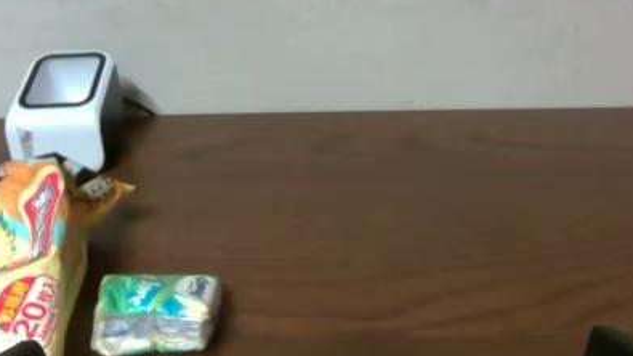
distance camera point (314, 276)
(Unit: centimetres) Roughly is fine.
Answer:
37 centimetres
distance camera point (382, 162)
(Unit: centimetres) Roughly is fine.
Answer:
51 centimetres
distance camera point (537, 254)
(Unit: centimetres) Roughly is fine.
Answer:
39 centimetres
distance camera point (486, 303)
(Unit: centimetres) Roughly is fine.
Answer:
34 centimetres
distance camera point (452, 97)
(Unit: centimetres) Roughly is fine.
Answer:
62 centimetres
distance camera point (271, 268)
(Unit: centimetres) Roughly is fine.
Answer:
38 centimetres
